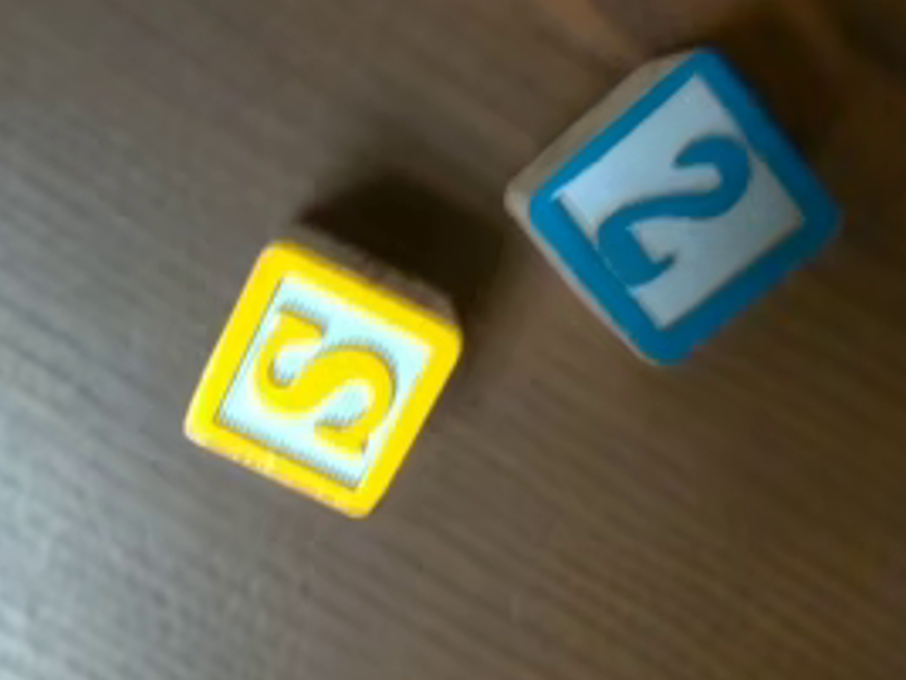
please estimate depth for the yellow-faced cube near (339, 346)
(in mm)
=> ~148 millimeters
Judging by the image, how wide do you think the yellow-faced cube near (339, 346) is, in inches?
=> ~1.2 inches
